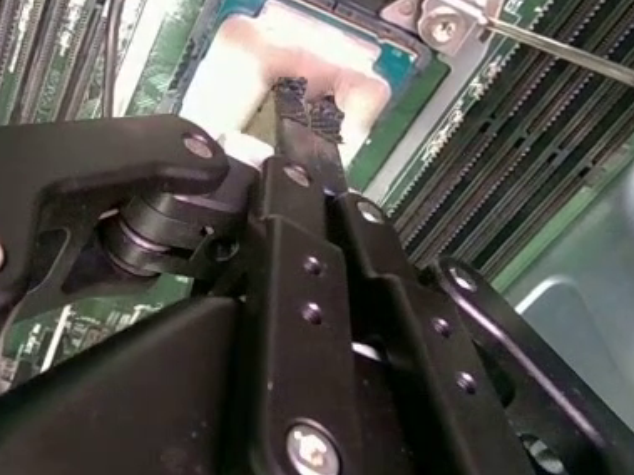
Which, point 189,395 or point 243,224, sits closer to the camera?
point 189,395

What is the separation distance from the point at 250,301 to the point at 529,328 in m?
0.058

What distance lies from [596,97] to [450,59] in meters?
0.037

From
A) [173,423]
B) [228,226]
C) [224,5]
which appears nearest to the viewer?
[173,423]

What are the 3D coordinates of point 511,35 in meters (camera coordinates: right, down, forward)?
(0.040, -0.042, 0.140)

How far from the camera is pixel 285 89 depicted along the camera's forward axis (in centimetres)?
15.0

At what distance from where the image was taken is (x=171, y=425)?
0.217ft

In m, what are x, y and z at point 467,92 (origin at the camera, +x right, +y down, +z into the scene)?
(0.036, -0.035, 0.162)

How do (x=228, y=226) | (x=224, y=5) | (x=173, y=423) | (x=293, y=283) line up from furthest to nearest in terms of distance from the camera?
(x=224, y=5) > (x=228, y=226) > (x=293, y=283) > (x=173, y=423)

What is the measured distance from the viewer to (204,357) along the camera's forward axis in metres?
0.077

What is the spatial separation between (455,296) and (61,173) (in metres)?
0.068

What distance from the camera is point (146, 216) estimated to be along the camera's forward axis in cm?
10.5

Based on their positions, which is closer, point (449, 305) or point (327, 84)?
point (449, 305)

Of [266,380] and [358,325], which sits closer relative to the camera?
[266,380]

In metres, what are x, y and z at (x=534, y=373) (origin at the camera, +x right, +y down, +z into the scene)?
(0.033, 0.021, 0.110)

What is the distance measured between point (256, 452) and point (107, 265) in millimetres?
55

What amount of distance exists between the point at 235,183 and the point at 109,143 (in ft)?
0.089

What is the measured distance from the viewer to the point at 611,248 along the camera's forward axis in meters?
0.181

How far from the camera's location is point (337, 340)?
8.2cm

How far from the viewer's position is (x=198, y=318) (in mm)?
82

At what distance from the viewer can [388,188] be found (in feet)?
0.587

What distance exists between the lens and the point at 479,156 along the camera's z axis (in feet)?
0.573

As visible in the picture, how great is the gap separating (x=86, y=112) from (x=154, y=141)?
0.063 meters
